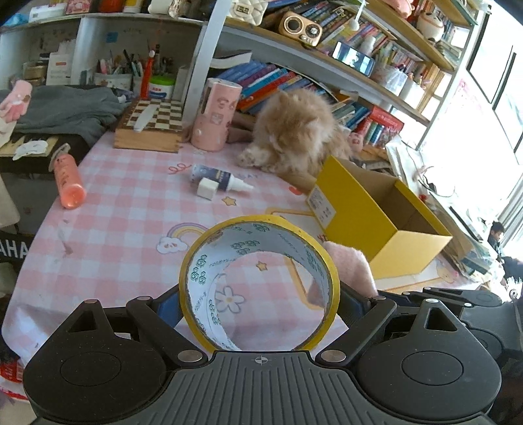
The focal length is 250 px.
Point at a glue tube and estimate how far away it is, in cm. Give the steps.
Pixel: (226, 180)
Edge pixels: (191, 171), (252, 189)
Size in pixels = sqrt((252 - 191)**2 + (189 - 171)**2) = 64 px
Real size ~ 11.3 cm
Distance = focal length * real size / size in pixels = 250 * 11.3 / 64 = 44.1 cm
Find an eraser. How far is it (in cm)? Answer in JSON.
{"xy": [208, 188], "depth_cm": 38.6}
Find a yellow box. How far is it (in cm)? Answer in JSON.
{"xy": [363, 210], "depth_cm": 35.7}
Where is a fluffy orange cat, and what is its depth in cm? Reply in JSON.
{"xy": [296, 131], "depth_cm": 48.5}
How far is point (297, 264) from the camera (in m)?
0.356
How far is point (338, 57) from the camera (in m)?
0.618
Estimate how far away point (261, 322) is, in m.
0.264
